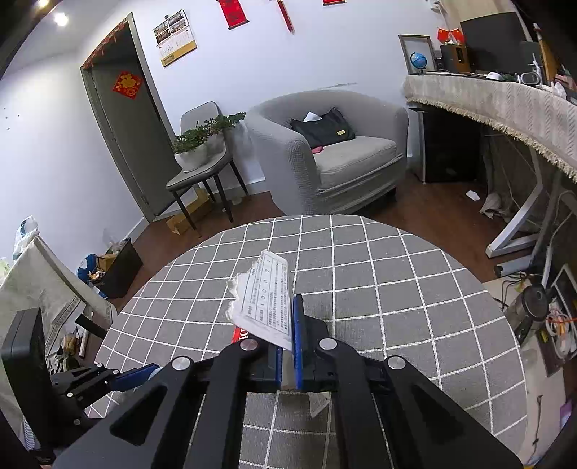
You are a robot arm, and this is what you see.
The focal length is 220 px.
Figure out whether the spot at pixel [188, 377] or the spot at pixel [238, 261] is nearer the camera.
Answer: the spot at pixel [188, 377]
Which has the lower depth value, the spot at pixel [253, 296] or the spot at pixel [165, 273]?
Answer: the spot at pixel [253, 296]
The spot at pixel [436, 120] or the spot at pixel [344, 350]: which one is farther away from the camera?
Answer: the spot at pixel [436, 120]
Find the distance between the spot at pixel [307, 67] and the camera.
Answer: 107.8 cm
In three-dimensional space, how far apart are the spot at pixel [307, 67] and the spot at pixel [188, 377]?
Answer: 155.1 cm
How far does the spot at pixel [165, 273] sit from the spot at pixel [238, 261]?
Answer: 13.5 cm
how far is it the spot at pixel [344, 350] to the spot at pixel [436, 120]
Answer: 141.1 cm
